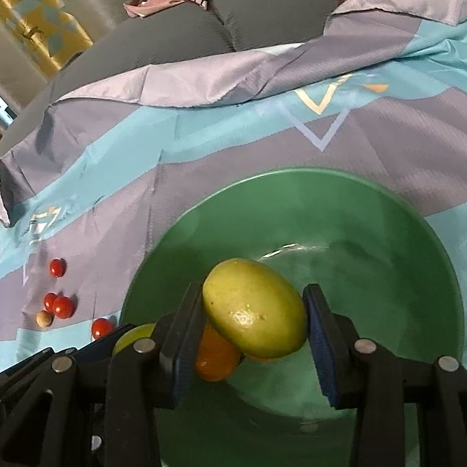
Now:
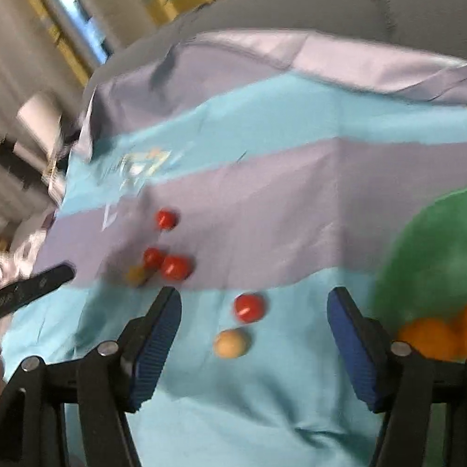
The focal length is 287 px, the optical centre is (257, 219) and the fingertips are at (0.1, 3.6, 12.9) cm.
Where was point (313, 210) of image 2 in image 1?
[139, 236]
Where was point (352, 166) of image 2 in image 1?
[171, 187]
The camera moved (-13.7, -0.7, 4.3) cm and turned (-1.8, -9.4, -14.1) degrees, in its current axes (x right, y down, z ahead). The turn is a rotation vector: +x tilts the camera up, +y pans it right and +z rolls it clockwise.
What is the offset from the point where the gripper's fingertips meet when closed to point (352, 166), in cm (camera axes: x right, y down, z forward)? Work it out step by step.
In image 1: (171, 187)
Lens distortion: too large to triangulate
Depth ≈ 27.8 cm
Right of the camera ≈ 9.7 cm
Down from the camera ≈ -5.4 cm
From the fingertips = (right, down, depth) - fingertips = (9.7, -5.4, 27.8) - (0.1, 3.6, 12.9) = (9.6, -9.0, 14.9) cm
Between the fingers? no
